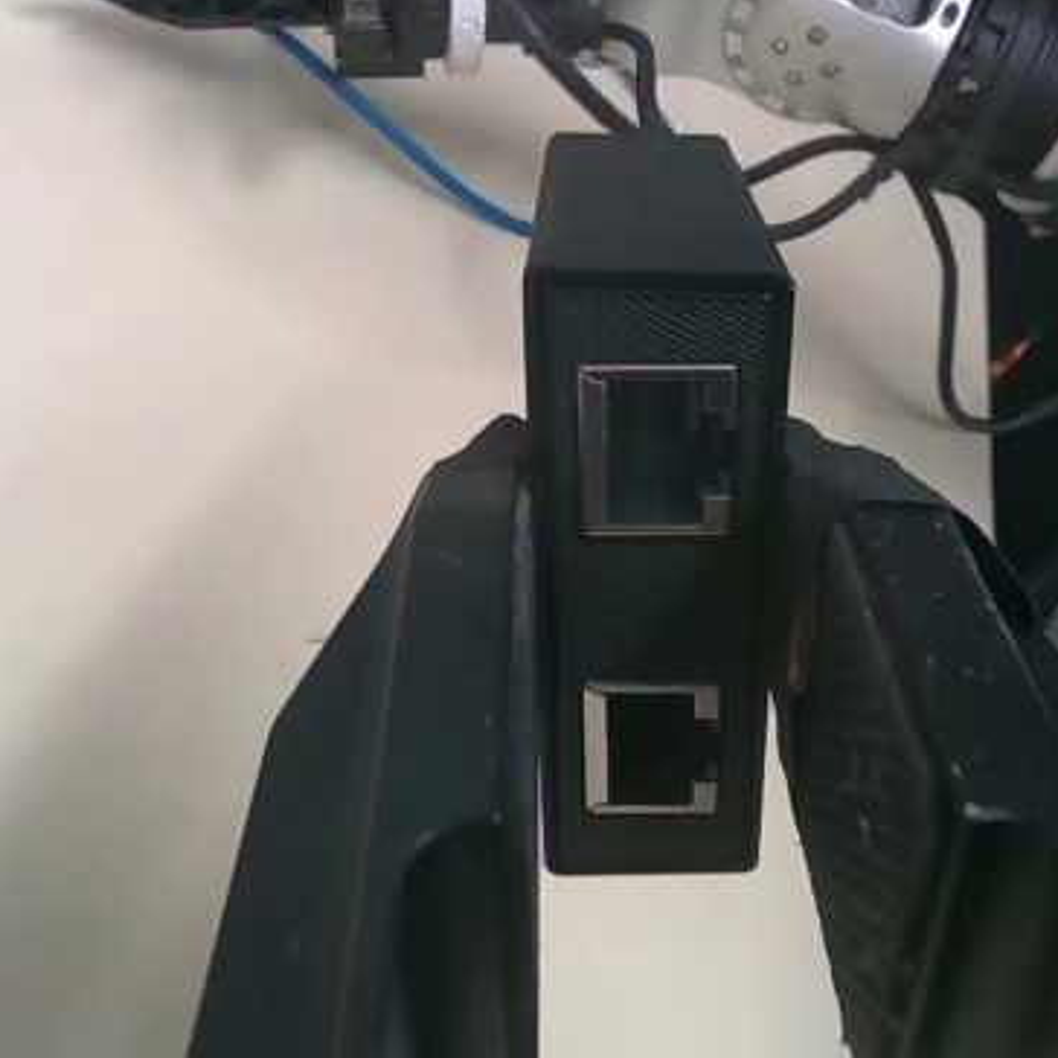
<question>Give me the width of the small black box, please. Use millimeters. Format: JSON</question>
<answer>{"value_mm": 17}</answer>
<question>Need to know how long the small black box is before moving on. Use millimeters. Format: JSON</question>
<answer>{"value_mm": 65}</answer>
<question>From this vantage point, how far off is the small black box, in millimeters? Format: JSON</question>
<answer>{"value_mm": 81}</answer>
